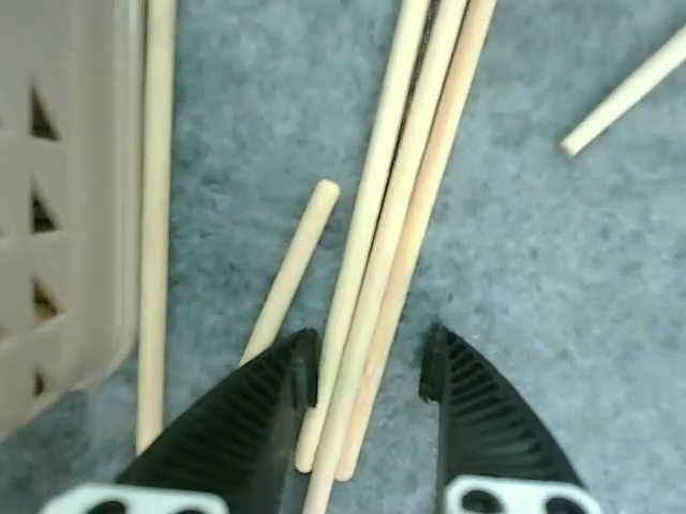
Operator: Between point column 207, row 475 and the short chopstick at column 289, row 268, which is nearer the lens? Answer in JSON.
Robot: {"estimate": "point column 207, row 475"}
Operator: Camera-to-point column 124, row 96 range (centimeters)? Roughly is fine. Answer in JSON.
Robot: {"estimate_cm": 11}
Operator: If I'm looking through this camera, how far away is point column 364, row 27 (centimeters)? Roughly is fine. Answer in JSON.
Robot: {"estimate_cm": 11}
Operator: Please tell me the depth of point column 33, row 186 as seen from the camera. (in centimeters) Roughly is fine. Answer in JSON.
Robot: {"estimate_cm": 9}
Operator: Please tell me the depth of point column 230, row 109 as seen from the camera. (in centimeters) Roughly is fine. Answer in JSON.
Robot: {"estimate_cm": 12}
